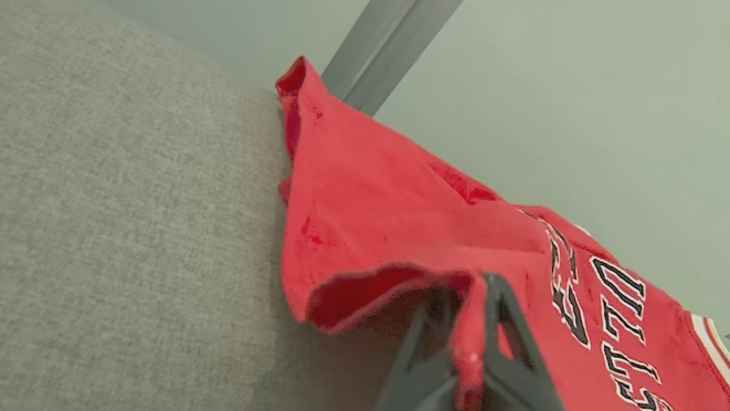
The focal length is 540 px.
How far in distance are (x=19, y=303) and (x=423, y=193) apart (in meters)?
0.152

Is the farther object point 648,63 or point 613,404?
point 648,63

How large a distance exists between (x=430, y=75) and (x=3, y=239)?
0.534 m

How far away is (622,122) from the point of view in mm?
688

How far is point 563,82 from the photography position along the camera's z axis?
2.131ft

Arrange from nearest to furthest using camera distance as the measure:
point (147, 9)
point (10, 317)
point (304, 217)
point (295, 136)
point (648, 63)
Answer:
point (10, 317) → point (304, 217) → point (295, 136) → point (147, 9) → point (648, 63)

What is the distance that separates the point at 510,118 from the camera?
67.9 cm

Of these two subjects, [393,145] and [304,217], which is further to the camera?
[393,145]

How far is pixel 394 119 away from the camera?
674 mm

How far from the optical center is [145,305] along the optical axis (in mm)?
167

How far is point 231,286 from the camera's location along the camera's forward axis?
0.624 ft

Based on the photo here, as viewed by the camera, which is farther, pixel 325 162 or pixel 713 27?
pixel 713 27

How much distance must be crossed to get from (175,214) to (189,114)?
68 mm

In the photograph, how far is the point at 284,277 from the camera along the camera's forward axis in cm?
19.2

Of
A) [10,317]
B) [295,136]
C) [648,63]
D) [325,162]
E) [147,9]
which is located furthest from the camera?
[648,63]

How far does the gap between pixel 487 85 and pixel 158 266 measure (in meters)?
0.541

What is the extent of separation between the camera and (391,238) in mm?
205

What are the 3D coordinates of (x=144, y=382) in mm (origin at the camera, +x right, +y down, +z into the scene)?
(-59, 48, 150)

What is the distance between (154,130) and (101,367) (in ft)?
0.356

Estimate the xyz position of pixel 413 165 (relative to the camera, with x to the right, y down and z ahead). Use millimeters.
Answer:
(24, -20, 265)

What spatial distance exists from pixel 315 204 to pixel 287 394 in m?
0.077

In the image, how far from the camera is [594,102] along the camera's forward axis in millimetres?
670

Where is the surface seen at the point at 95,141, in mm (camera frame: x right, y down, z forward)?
(-93, -22, 206)
